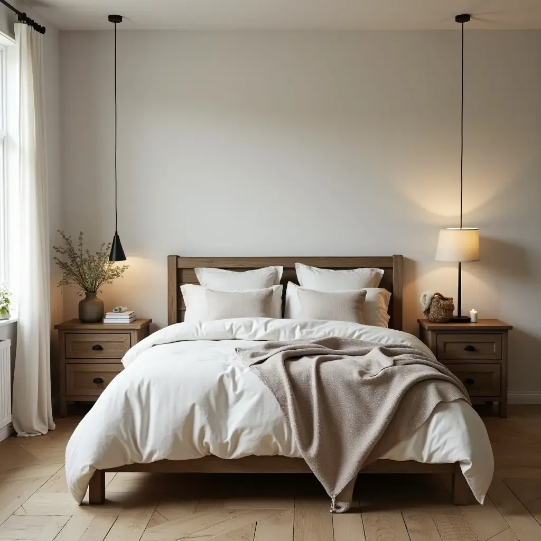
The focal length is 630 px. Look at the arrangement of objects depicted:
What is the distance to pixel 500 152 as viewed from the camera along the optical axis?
194 inches

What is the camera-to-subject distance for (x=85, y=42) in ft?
16.3

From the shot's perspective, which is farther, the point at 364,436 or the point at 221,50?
the point at 221,50

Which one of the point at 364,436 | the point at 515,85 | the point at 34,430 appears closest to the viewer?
the point at 364,436

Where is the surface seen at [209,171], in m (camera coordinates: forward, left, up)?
(4.99, 0.48, 0.78)

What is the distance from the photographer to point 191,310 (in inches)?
183

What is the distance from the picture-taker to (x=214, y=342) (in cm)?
387

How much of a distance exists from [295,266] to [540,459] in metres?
2.17

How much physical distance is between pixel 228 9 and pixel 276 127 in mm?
950

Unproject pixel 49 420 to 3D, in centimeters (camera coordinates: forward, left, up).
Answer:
(430, 151, -102)

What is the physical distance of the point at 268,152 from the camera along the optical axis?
4969 mm

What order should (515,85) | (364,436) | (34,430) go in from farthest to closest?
(515,85)
(34,430)
(364,436)

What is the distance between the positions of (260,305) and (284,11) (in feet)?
6.88

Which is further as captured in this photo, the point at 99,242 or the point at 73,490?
the point at 99,242

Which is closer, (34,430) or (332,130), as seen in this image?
(34,430)

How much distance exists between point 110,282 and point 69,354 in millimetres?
700

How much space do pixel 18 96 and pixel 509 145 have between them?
3626mm

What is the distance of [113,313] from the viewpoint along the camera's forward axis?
186 inches

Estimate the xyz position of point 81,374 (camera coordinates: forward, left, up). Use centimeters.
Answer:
(462, 139, -77)

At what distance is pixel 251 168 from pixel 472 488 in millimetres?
2956

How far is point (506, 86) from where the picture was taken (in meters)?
4.91

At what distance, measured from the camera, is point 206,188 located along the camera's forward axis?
5.00 m

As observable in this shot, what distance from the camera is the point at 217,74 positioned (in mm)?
4949
